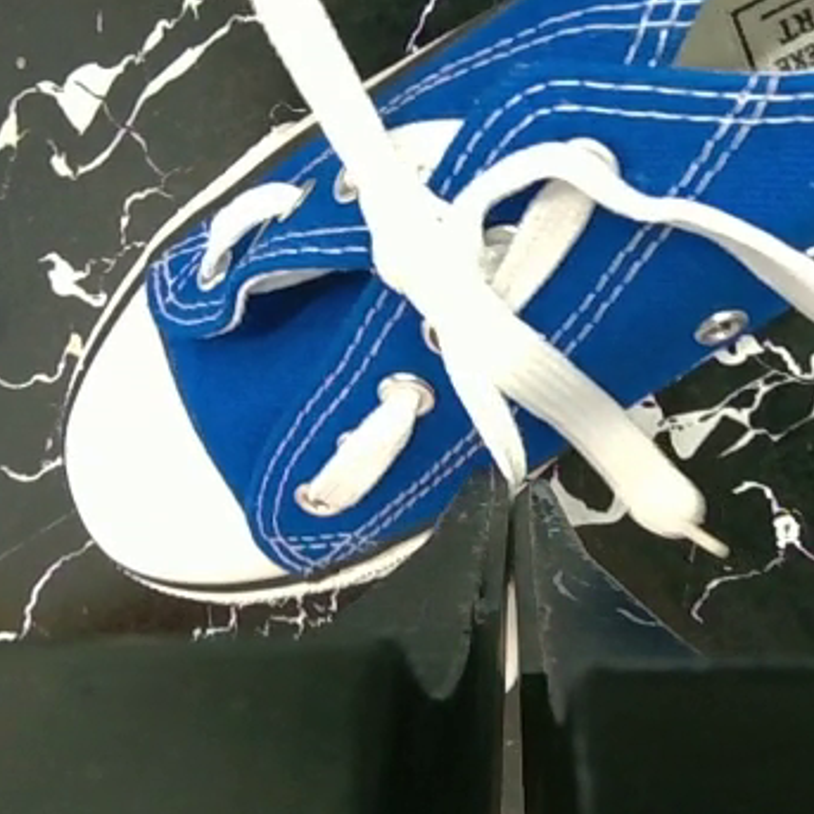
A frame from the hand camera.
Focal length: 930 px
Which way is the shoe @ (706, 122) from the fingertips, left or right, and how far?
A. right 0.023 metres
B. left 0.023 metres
A.
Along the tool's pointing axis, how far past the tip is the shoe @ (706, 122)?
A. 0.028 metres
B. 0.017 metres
B.
